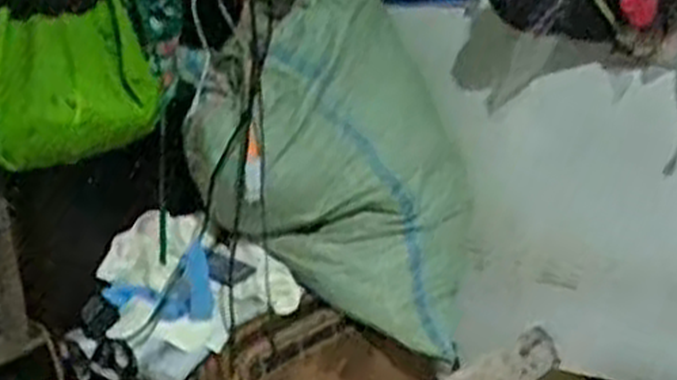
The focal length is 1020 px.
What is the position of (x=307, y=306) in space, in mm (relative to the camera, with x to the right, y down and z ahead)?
(-56, 209, 1845)

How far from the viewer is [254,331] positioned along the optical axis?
1798mm

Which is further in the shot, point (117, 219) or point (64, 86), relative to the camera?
point (117, 219)

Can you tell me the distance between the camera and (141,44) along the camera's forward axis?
1.554 m

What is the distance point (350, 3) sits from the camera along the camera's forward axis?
6.109 ft

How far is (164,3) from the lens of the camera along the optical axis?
157.1 cm

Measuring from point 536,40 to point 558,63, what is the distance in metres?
0.081

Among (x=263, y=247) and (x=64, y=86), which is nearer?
(x=64, y=86)

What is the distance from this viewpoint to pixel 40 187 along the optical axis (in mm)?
1738

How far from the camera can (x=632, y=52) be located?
71.07 inches

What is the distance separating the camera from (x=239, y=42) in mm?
1705

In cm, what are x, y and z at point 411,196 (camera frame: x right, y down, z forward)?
(14.0, 1.2, 194.1)

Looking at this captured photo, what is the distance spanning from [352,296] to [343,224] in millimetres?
134

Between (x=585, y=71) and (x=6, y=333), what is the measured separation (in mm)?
1151

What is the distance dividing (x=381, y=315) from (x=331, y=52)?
49.1cm

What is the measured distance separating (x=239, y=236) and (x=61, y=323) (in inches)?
13.99

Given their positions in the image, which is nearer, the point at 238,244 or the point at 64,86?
the point at 64,86

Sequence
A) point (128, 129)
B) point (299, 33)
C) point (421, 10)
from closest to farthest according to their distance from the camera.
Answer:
point (128, 129)
point (299, 33)
point (421, 10)

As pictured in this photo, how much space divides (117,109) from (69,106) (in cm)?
10.9

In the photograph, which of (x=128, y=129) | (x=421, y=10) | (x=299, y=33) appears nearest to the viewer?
(x=128, y=129)

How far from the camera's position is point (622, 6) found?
1.742 metres

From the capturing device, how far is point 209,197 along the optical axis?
1.833 m

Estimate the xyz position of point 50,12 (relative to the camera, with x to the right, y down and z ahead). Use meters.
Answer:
(-0.433, -0.266, 1.534)
